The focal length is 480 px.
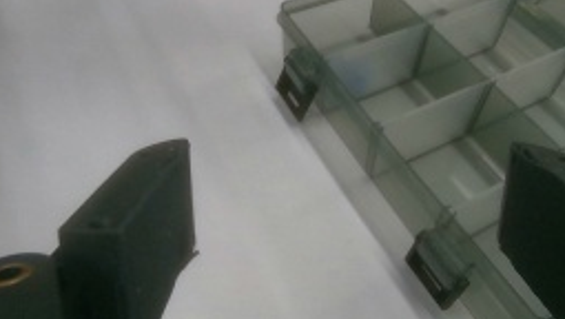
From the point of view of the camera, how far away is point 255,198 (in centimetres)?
23.4

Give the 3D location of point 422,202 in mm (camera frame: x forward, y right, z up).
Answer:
(194, 57, -17)

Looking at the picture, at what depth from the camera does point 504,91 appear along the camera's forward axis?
0.221 metres

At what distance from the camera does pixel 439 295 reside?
197mm

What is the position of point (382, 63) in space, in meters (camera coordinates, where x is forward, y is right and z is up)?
(0.256, 0.054, 0.052)

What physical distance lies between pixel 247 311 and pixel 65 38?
0.687ft

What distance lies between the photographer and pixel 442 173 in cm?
24.3

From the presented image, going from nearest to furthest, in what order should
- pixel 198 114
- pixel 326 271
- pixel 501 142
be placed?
pixel 326 271 → pixel 501 142 → pixel 198 114

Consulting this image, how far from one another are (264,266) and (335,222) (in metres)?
0.039

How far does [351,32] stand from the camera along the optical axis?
296mm

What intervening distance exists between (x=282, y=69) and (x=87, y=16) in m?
0.146

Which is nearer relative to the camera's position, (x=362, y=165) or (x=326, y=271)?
(x=326, y=271)

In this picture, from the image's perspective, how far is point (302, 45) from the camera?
0.245 meters

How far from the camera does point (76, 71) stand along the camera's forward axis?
28.6 centimetres

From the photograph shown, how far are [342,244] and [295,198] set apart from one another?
3.2cm

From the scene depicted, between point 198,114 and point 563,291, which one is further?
point 198,114

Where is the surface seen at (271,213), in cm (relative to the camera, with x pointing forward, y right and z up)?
(22.9, -0.5, -2.5)

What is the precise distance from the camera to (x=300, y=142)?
0.833 ft

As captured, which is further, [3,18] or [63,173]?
[3,18]

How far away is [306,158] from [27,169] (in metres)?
0.140

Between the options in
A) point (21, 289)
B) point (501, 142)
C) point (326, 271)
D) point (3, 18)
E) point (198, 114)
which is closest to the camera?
point (21, 289)

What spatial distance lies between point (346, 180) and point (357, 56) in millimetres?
63

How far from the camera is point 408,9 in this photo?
0.261 m
